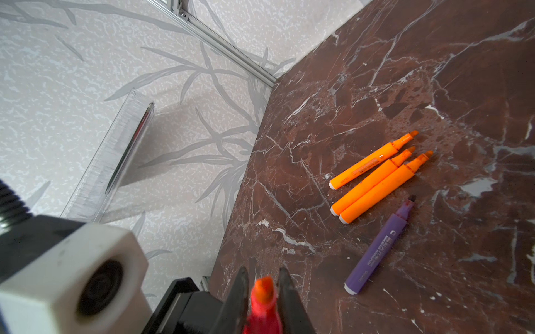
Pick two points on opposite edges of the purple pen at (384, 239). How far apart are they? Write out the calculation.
Physical size ≈ 12.3 cm
Endpoints: (348, 293), (415, 196)
Size in pixels = √((415 − 348)² + (293 − 196)²) = 118 px
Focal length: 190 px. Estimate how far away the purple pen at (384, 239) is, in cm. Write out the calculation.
Depth = focal length × physical size / size in pixels = 190 × 12.3 / 118 = 19.8 cm
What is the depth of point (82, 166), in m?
0.508
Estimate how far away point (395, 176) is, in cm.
21.4
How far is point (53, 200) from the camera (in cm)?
48.0
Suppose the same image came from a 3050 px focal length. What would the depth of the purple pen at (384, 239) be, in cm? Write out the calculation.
Depth = focal length × physical size / size in pixels = 3050 × 12.3 / 118 = 317.9 cm
